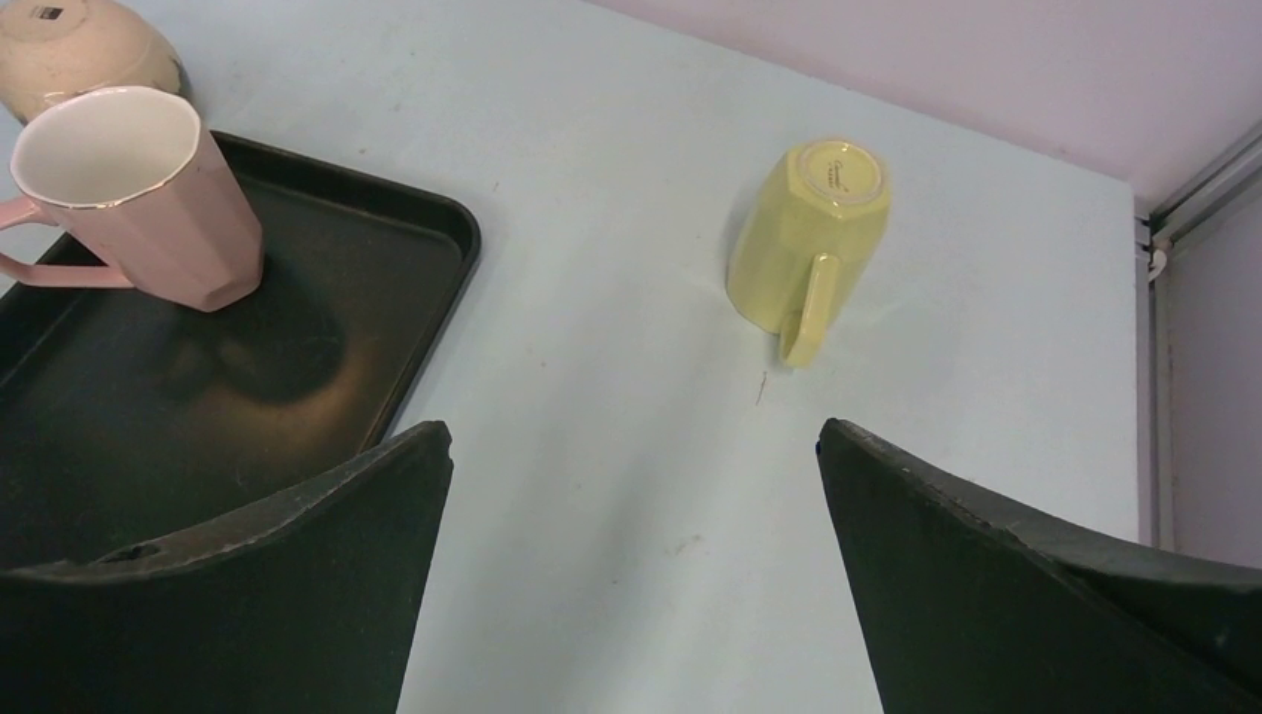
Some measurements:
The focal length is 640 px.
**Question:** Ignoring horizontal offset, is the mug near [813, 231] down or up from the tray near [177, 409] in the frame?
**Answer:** up

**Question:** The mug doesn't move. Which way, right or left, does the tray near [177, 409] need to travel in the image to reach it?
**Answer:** right

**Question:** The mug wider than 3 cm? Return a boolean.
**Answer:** true

